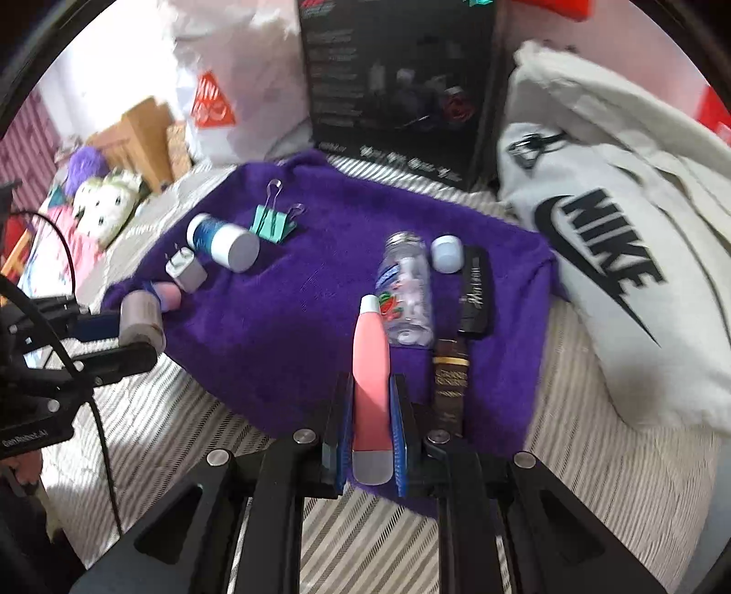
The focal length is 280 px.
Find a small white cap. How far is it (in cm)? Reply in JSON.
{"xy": [446, 254], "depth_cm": 20.5}
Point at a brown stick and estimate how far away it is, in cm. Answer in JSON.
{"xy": [450, 384], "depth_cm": 16.3}
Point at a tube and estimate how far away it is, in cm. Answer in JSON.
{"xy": [222, 242], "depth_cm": 20.4}
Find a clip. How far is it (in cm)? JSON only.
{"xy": [274, 222], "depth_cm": 23.9}
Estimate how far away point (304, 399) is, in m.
0.171
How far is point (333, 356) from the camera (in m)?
0.186
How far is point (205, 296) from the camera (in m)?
0.217
